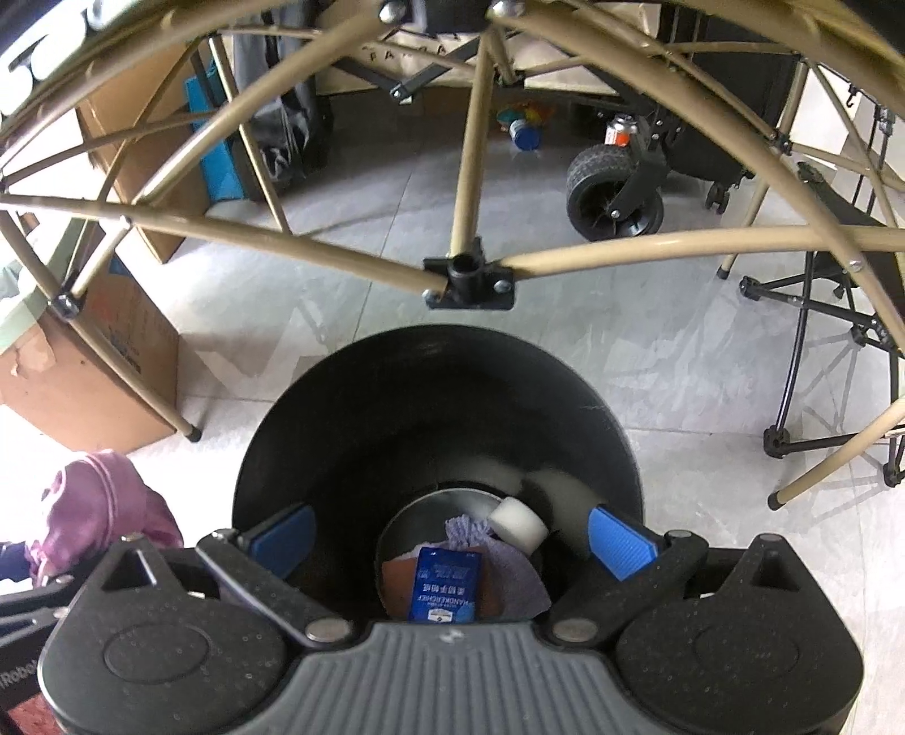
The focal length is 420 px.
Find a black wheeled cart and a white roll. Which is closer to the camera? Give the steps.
Black wheeled cart: pixel (617, 193), depth: about 58.2 cm
White roll: pixel (518, 526), depth: about 40.2 cm
Comparison: 40.2 < 58.2
Closer to the camera: white roll
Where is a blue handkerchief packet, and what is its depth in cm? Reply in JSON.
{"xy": [447, 586], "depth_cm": 33.6}
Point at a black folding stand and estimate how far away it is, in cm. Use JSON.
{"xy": [800, 351], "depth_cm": 43.9}
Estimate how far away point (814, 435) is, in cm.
48.1
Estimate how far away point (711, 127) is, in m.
0.11
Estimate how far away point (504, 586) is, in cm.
37.1
